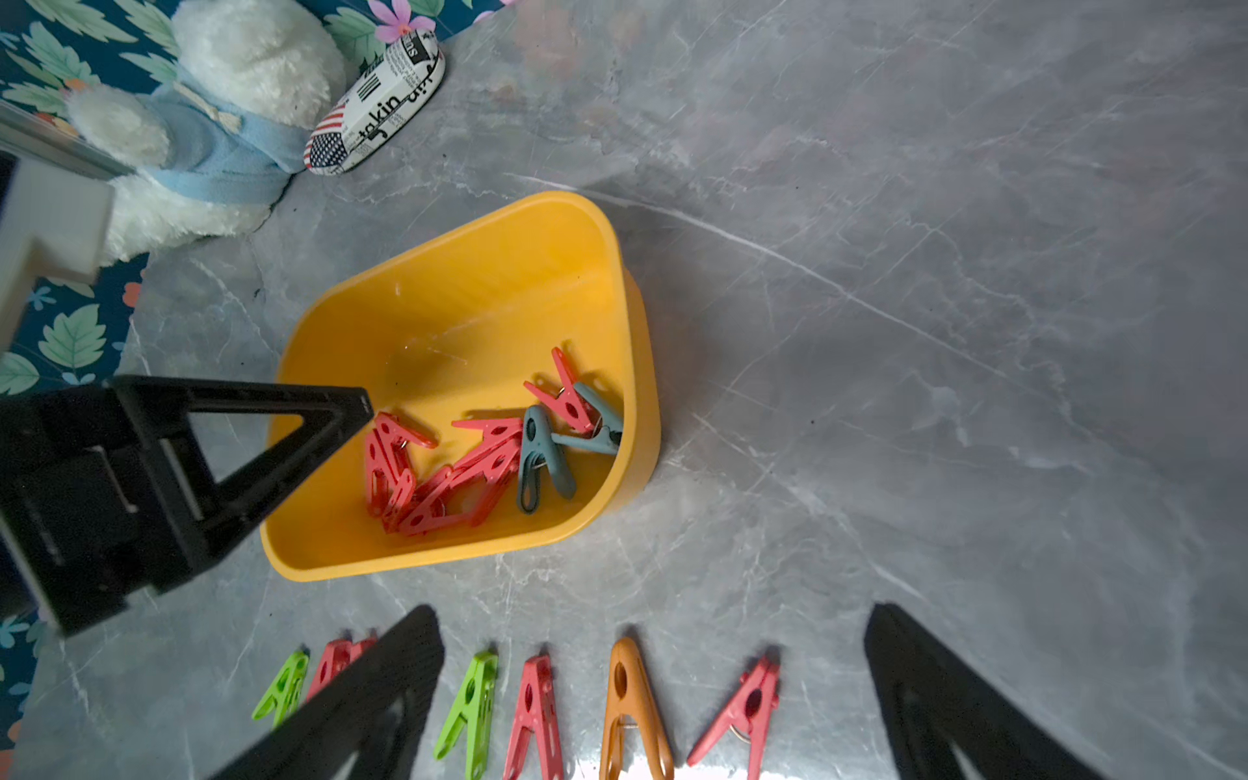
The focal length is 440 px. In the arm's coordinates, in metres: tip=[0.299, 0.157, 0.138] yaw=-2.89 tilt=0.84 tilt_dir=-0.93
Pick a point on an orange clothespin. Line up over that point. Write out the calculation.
Orange clothespin: pixel (630, 700)
Spot straight below the gripper: (750, 572)
Gap right in the image ≈ -0.056 m
Gap up in the image ≈ -0.052 m
Image right, in the arm's axes = (cos(yaw), sin(yaw)) = (cos(-2.89), sin(-2.89)) = (-0.969, -0.249)
Image up, in the arm's axes = (-sin(yaw), cos(yaw)) = (0.249, -0.969)
Move = gap right × image right + gap up × image up = -0.056 × (-0.969, -0.249) + (-0.052) × (0.249, -0.969) = (0.041, 0.064) m
New position = tip + move = (0.299, 0.157) + (0.041, 0.064) = (0.340, 0.221) m
Length of the move = √(0.041² + 0.064²) = 0.076 m
Lined up already (within 0.02 m)? 0.076 ≥ 0.02, so no
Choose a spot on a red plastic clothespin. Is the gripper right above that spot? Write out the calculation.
Red plastic clothespin: pixel (565, 404)
Spot straight below the gripper: (750, 572)
Gap right in the image ≈ -0.097 m
Gap up in the image ≈ 0.083 m
Image right, in the arm's axes = (cos(yaw), sin(yaw)) = (cos(-2.89), sin(-2.89)) = (-0.969, -0.249)
Image up, in the arm's axes = (-sin(yaw), cos(yaw)) = (0.249, -0.969)
Move = gap right × image right + gap up × image up = -0.097 × (-0.969, -0.249) + 0.083 × (0.249, -0.969) = (0.115, -0.056) m
New position = tip + move = (0.299, 0.157) + (0.115, -0.056) = (0.414, 0.101) m
Length of the move = √(0.115² + (-0.056)²) = 0.128 m
Lined up (within 0.02 m)? 0.128 ≥ 0.02, so no
